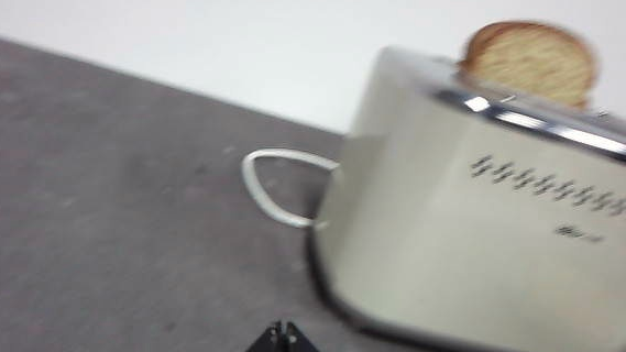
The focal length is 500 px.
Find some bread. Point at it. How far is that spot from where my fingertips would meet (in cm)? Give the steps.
Where the fingertips would meet: pixel (282, 339), depth ~ 13.3 cm
Bread: pixel (536, 58), depth ~ 35.0 cm
Ahead = object depth - fingertip depth = 35.0 - 13.3 = 21.7 cm
Right of the fingertips ~ 17.7 cm
Down from the fingertips ~ -15.2 cm
Total distance = sqrt(ahead**2 + right**2 + down**2) = sqrt(21.7**2 + 17.7**2 + (-15.2)**2) = 31.9 cm
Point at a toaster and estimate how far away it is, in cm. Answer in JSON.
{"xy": [470, 221], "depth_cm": 30.3}
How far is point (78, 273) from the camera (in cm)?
33.0
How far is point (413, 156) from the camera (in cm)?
29.7
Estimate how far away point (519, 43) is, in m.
0.35
